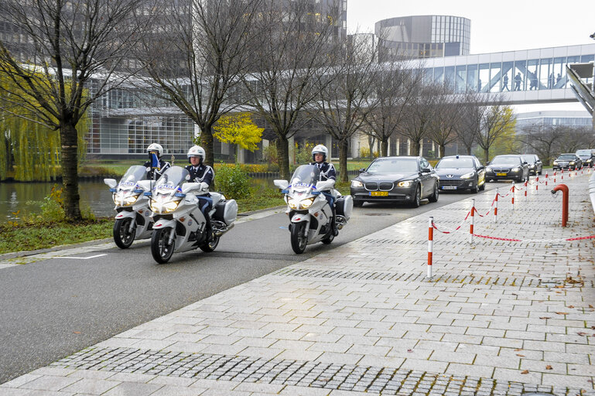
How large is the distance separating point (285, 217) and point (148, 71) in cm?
642

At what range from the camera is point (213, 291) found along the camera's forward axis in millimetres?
7152

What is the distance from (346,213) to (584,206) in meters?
10.3

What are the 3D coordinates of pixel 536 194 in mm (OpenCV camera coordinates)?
(9093, -132, 23094)

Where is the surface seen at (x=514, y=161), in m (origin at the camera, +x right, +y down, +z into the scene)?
(11.92, -2.02, 33.41)

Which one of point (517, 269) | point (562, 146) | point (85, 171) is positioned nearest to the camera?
point (517, 269)

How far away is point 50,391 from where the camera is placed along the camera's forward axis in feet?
13.3

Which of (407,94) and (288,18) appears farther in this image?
(407,94)

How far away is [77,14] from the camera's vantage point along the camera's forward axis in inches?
541

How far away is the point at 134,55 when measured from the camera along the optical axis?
53.8ft

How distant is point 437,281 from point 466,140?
4761 centimetres

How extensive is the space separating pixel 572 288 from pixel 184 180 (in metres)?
5.61

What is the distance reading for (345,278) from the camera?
25.8 feet

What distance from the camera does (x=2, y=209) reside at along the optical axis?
2423 cm

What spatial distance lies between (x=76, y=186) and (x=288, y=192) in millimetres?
6960

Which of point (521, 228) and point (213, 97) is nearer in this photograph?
point (521, 228)

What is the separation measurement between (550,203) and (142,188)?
44.5 ft

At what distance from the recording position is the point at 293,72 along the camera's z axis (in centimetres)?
2173

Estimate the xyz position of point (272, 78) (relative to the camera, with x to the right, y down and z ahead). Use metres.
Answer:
(-0.86, -4.16, 21.11)

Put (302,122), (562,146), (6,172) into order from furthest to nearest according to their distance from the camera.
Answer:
1. (562,146)
2. (6,172)
3. (302,122)

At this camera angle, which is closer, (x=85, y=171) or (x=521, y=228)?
(x=521, y=228)

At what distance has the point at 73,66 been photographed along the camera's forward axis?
45.5 feet

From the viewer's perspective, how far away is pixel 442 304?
6332 millimetres
